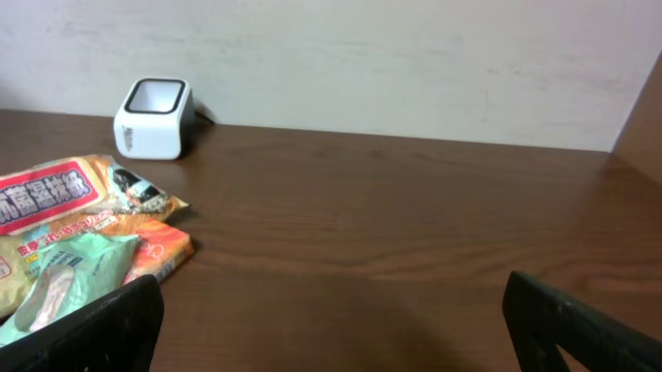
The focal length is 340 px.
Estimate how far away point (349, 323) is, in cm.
27.1
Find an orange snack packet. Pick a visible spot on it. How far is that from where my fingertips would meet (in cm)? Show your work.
Where the fingertips would meet: pixel (327, 307), depth ≈ 9.5 cm
Orange snack packet: pixel (163, 249), depth ≈ 29.2 cm
Ahead = object depth - fingertip depth = 29.2 - 9.5 = 19.7 cm
Right of the fingertips ≈ -14.3 cm
Down from the fingertips ≈ 2.2 cm
Straight-line distance = √(ahead² + right² + down²) = √(19.7² + (-14.3)² + 2.2²) = 24.4 cm
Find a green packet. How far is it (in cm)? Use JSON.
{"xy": [84, 261], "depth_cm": 24.4}
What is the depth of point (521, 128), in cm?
60.4
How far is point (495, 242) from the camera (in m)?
0.372
